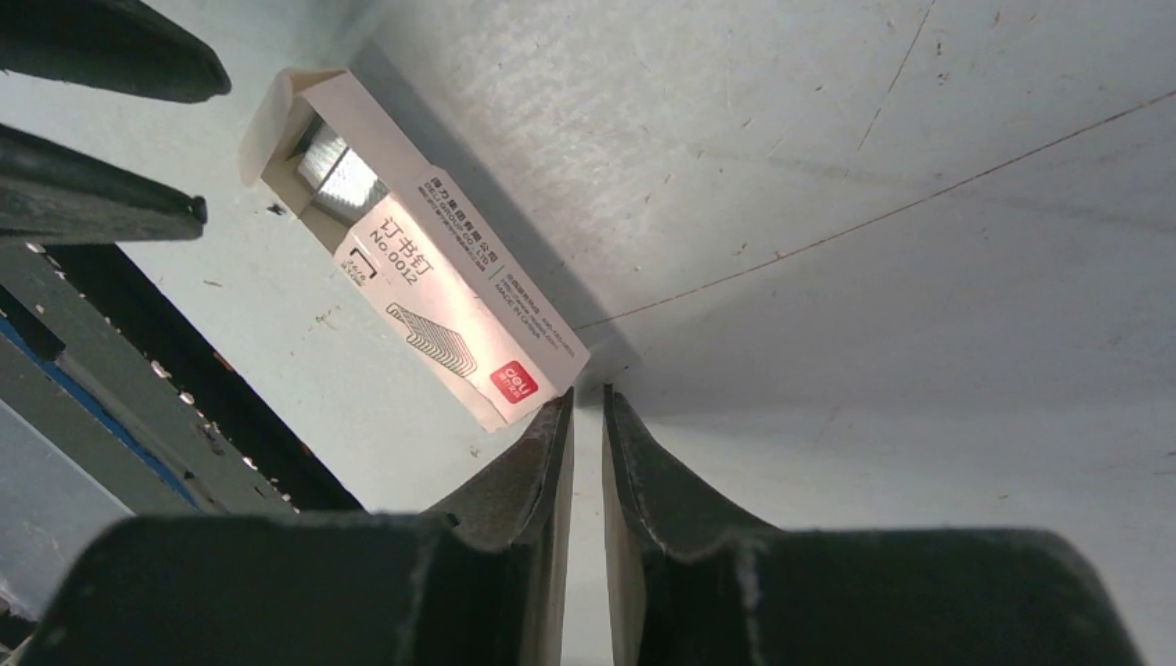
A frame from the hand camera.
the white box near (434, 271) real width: 3.0 cm
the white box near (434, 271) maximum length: 8.2 cm
